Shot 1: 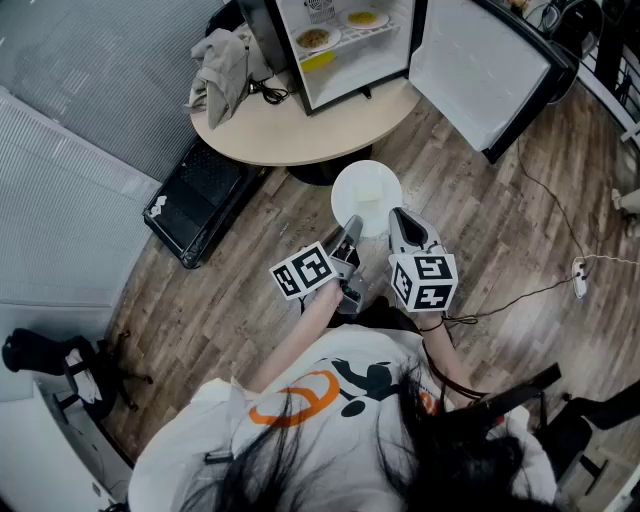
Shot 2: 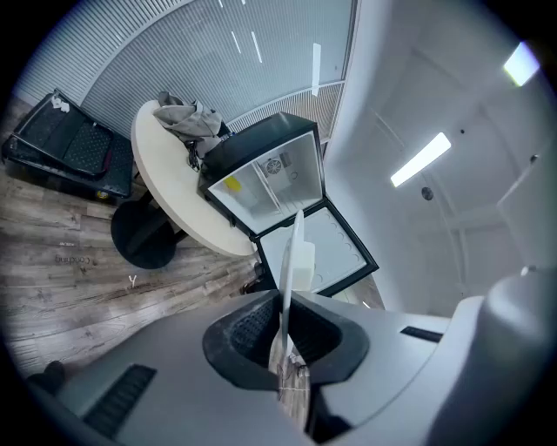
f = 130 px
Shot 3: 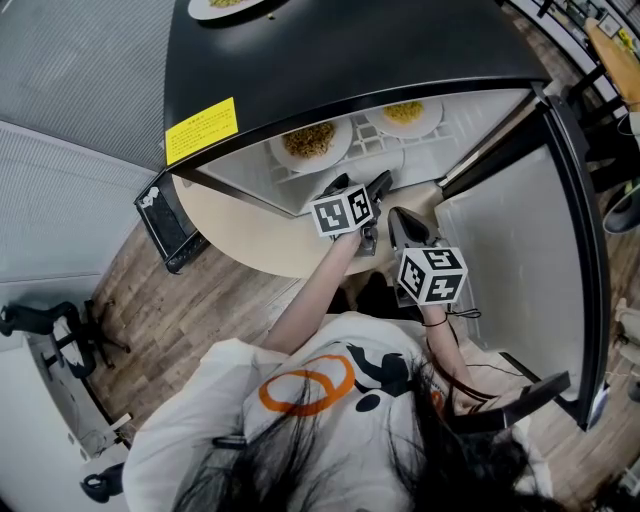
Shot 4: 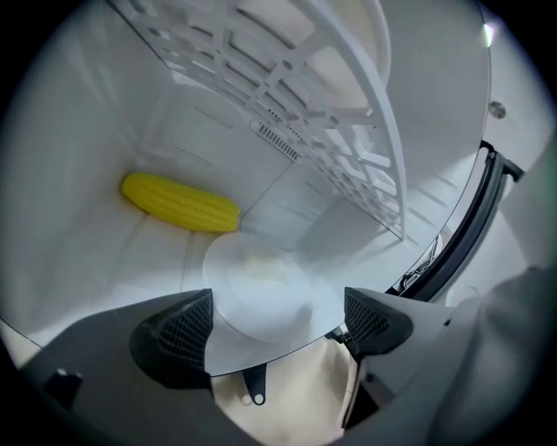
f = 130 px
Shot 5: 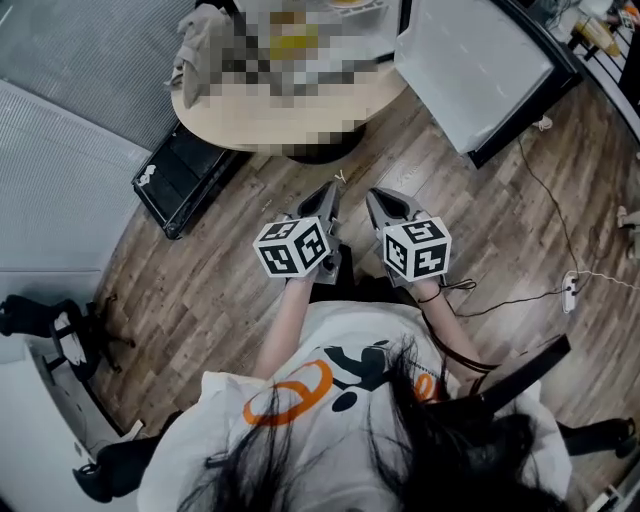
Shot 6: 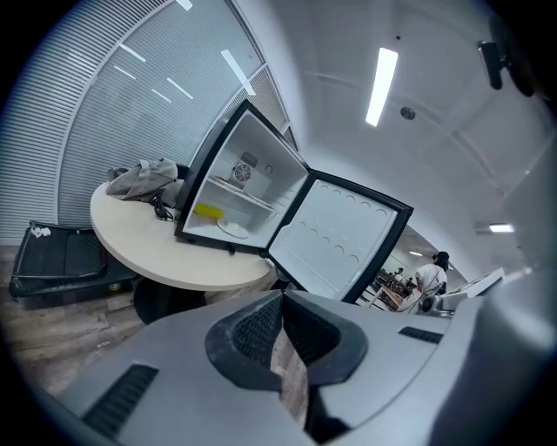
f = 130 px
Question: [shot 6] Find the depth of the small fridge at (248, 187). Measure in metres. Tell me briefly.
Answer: Around 0.64 m.

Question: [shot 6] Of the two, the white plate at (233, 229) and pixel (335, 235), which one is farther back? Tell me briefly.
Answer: The white plate at (233, 229) is farther.

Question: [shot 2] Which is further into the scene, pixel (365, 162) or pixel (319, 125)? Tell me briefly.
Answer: Pixel (365, 162) is further away.

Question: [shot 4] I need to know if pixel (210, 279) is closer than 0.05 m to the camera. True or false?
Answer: false

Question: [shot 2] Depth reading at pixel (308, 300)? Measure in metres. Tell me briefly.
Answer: It's 0.08 m away.

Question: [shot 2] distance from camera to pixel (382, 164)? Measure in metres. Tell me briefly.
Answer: It's roughly 2.27 m from the lens.

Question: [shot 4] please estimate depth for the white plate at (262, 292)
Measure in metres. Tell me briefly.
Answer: Depth: 0.14 m.

